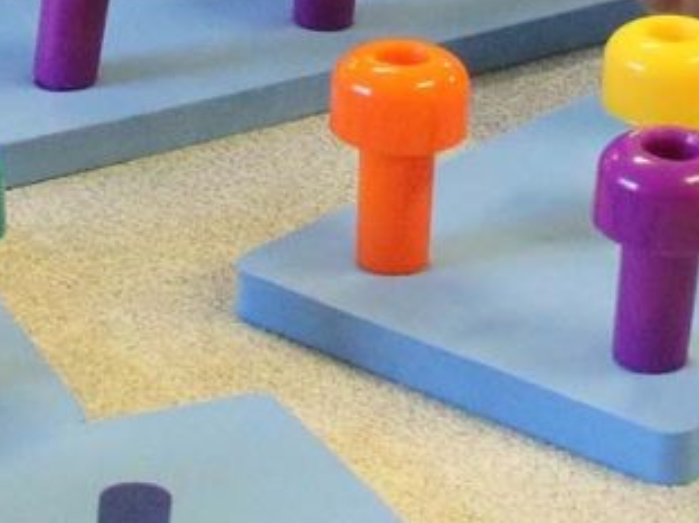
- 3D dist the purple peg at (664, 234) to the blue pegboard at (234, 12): 18.9 cm.
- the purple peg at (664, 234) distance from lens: 60.3 cm.
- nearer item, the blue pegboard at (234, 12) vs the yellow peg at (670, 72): The yellow peg.
